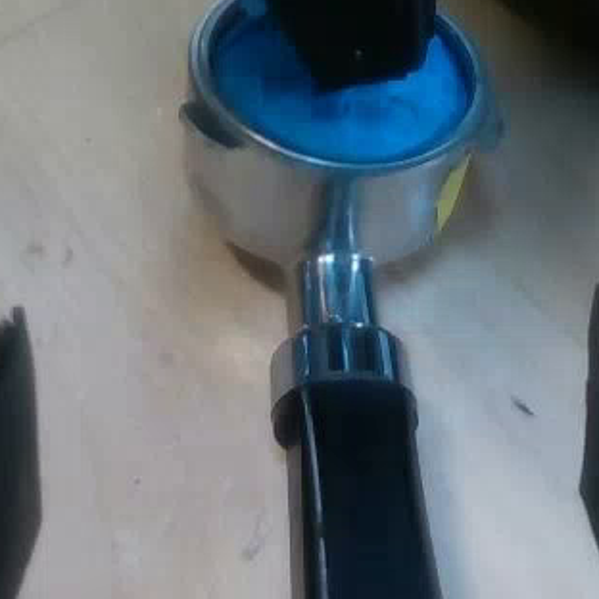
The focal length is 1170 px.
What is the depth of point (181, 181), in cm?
26.1
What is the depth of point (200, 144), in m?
0.218
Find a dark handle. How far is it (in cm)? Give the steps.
Location: (361, 546)
Edges: (290, 499), (422, 485)
Size in pixels = sqrt((422 - 290)^2 + (499 - 485)^2) = 133 px
Actual size ≈ 2.3 cm
Depth = focal length * actual size / size in pixels = 1170 * 2.3 / 133 = 20.2 cm
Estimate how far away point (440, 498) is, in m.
0.220
